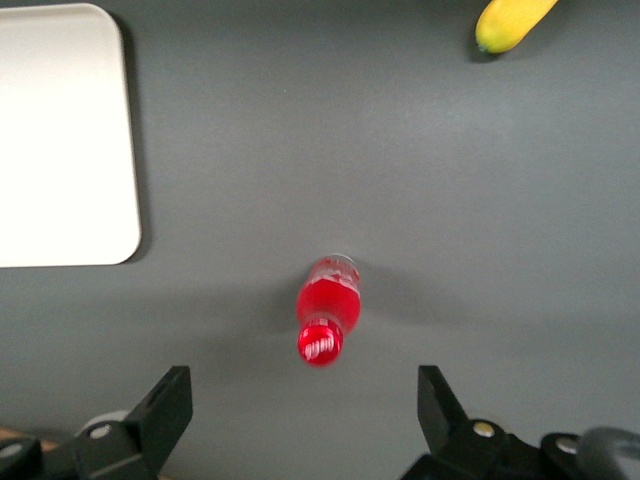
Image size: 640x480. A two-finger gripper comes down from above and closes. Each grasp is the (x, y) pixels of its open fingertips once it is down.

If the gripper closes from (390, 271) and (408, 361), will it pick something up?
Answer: No

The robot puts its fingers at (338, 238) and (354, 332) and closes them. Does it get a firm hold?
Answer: No

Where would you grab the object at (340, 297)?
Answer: [[285, 317], [358, 323]]

